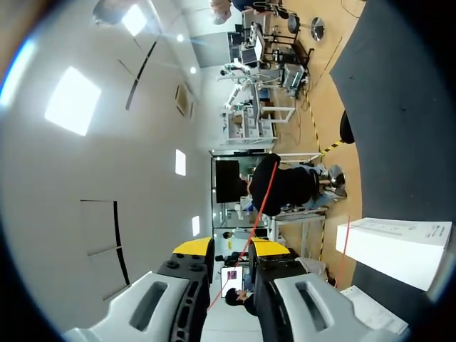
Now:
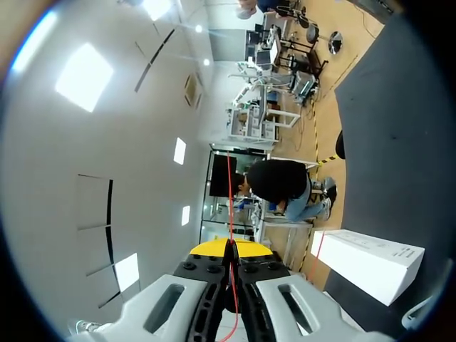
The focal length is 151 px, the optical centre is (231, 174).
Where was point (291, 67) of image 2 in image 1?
[278, 61]
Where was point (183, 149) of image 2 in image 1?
[183, 160]
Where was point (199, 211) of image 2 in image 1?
[208, 220]
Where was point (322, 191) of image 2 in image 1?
[329, 180]
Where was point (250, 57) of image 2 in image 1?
[235, 58]
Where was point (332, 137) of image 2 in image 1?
[331, 124]
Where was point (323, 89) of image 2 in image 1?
[313, 77]
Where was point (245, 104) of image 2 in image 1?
[238, 105]
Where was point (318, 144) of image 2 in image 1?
[318, 134]
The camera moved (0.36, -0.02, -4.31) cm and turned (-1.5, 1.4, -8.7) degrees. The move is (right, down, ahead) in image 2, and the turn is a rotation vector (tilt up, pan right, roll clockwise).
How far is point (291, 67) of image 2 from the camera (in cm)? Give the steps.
Match in image 1: (278, 61)
Lens distortion: too large to triangulate
Depth ≈ 166.9 cm
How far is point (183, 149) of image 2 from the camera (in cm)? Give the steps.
Match in image 1: (183, 160)
Lens distortion: small
With the camera's turn undone = (183, 160) rotated by (1.5, -1.4, 8.7) degrees = (182, 148)
Disparity in x = 182 - 183 = -1 px, too small to triangulate
Depth ≈ 380.8 cm
